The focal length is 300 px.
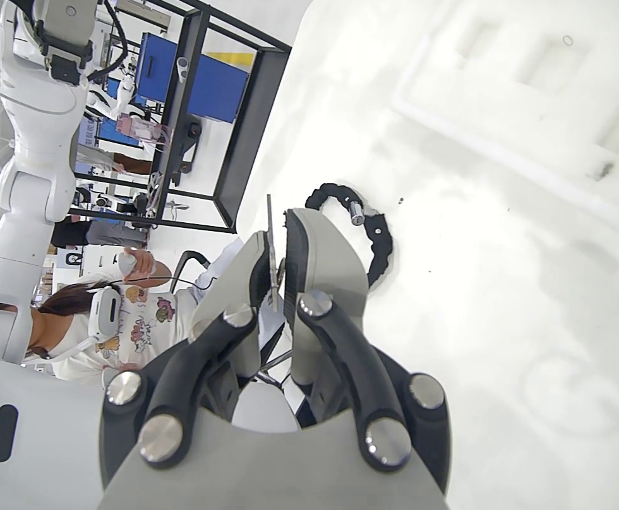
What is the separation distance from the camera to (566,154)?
26.3 centimetres

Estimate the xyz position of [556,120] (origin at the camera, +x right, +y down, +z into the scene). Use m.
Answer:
(0.226, -0.122, 0.268)

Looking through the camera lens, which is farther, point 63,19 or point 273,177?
point 273,177

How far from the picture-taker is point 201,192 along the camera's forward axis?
2958 millimetres

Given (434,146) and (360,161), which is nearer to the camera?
(434,146)

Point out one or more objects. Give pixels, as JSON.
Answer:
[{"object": "small white placard", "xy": [272, 251]}]

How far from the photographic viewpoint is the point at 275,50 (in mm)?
1077

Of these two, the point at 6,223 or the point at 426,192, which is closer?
the point at 426,192

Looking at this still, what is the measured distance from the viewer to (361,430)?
6.5 centimetres

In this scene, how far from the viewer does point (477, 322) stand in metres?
0.35

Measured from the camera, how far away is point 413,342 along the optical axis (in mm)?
411

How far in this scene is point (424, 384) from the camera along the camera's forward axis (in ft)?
0.26

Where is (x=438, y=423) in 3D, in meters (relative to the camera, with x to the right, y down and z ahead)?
(0.029, 0.038, 0.071)

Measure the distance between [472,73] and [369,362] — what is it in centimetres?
37.9

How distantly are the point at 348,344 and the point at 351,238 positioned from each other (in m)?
0.43

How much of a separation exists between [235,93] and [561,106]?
2102mm

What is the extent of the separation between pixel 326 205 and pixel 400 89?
8.93 inches

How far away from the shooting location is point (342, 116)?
53.6cm
